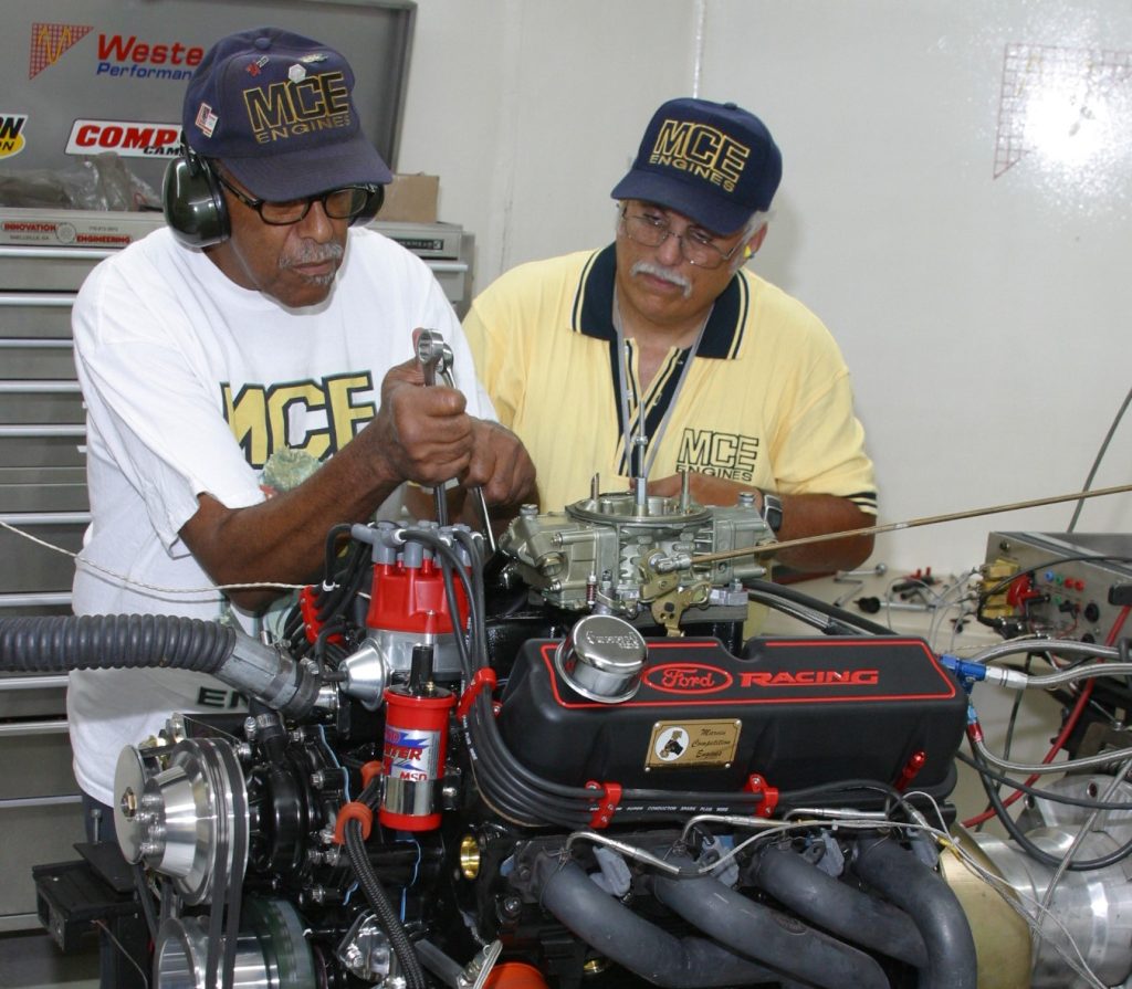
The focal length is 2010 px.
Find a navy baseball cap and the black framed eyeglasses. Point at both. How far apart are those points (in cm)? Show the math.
Navy baseball cap: pixel (280, 115), depth: about 188.3 cm
Black framed eyeglasses: pixel (301, 207), depth: about 192.8 cm
Offset across the image: about 8.1 cm
Depth offset = 192.8 - 188.3 = 4.5 cm
Straight-line distance = sqrt(offset across the image^2 + depth offset^2) = sqrt(8.1^2 + 4.5^2) = 9.3 cm
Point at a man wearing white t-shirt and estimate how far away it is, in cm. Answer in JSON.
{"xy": [254, 378], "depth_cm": 197.6}
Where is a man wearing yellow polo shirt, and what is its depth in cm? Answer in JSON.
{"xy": [681, 349], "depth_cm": 238.3}
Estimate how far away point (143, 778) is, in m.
1.64
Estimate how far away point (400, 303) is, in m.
2.10
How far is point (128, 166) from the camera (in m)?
3.10
